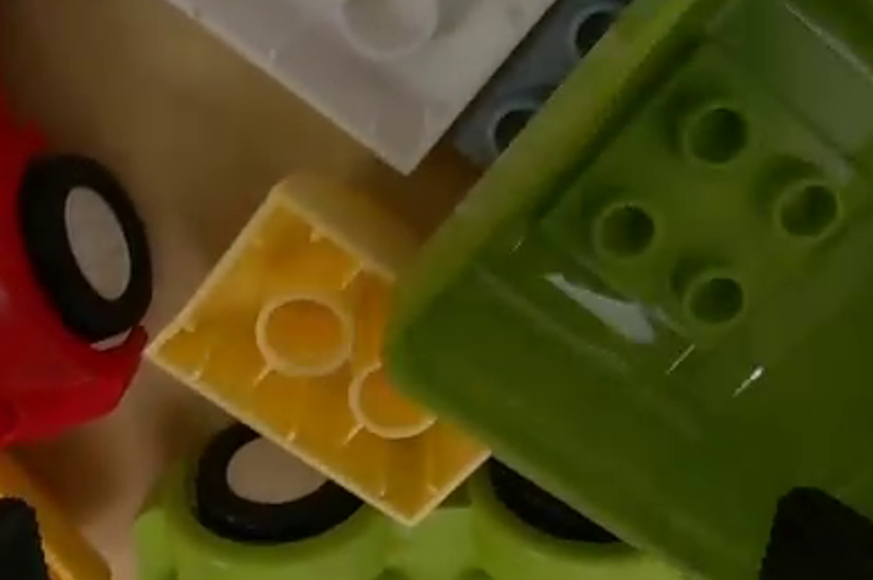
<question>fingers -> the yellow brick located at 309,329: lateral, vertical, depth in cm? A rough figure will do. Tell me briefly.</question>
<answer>1 cm to the left, 1 cm up and 3 cm forward.</answer>
